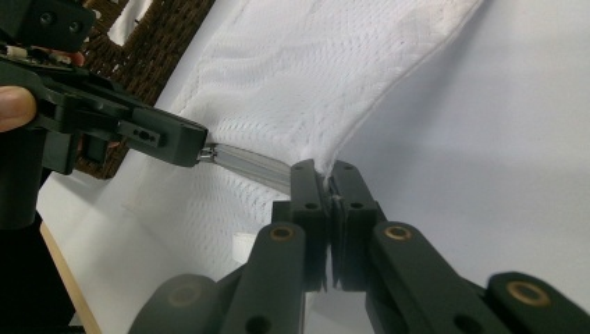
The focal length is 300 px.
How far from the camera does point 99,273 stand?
0.284 m

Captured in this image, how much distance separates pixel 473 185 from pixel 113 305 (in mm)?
277

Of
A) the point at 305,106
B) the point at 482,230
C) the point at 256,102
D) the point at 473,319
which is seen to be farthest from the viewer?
the point at 256,102

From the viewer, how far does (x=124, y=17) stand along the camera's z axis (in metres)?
0.366

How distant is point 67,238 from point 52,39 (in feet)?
0.938

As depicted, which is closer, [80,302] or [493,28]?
[493,28]

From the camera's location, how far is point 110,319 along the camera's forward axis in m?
0.241

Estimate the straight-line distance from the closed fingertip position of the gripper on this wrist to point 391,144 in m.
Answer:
0.063

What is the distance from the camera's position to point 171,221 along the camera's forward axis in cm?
24.4

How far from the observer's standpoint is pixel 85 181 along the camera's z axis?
41.8 centimetres

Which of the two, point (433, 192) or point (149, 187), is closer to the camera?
point (433, 192)

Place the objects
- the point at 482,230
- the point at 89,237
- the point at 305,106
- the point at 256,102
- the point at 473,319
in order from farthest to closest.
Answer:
the point at 89,237, the point at 256,102, the point at 305,106, the point at 482,230, the point at 473,319

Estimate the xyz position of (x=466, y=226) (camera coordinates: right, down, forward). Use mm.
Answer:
(69, 23, 120)

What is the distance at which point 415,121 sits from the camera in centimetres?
15.2

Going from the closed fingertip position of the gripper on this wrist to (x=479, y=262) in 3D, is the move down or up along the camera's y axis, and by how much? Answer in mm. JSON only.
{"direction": "down", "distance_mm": 27}

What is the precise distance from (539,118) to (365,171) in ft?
0.246

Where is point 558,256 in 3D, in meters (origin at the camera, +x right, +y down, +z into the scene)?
(0.088, 0.030, 0.100)

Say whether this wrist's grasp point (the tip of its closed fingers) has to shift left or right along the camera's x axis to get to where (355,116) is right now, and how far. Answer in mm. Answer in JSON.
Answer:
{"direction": "right", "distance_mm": 23}

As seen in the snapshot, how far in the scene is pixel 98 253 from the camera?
0.303 meters

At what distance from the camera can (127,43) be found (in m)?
0.357

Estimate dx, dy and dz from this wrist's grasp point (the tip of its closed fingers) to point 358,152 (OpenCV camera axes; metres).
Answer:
(0.026, -0.017, 0.052)

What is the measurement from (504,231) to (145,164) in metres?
0.315

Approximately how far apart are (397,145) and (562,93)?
0.066 metres

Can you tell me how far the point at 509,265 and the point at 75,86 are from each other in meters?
0.234

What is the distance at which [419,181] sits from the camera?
13.8 centimetres

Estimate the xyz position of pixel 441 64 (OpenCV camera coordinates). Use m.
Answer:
(0.077, -0.054, 0.156)

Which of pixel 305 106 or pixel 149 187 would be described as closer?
pixel 305 106
